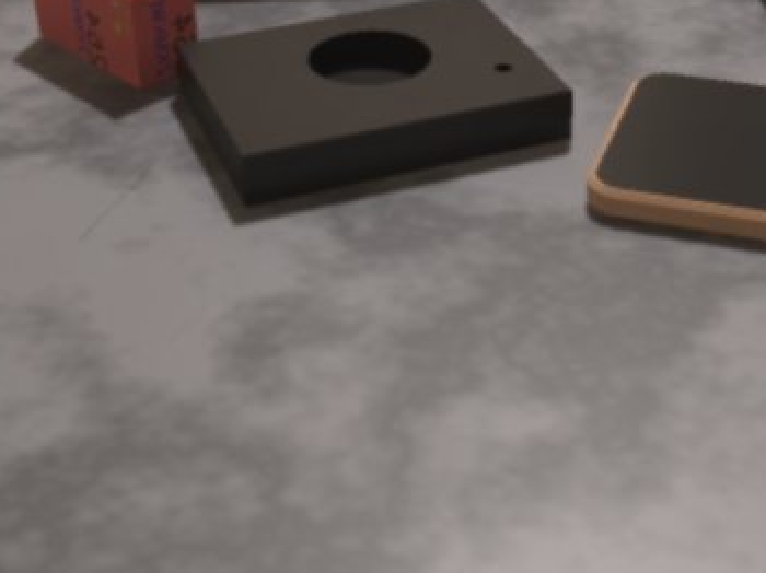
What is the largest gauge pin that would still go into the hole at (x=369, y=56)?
Around 34 mm.
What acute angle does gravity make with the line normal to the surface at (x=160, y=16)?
Around 90 deg.
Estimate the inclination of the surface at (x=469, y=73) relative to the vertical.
Around 90 deg.
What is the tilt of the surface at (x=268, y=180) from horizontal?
Around 90 deg.
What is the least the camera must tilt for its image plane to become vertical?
Around 35 deg.
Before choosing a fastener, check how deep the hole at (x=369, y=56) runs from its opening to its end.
Around 10 mm.
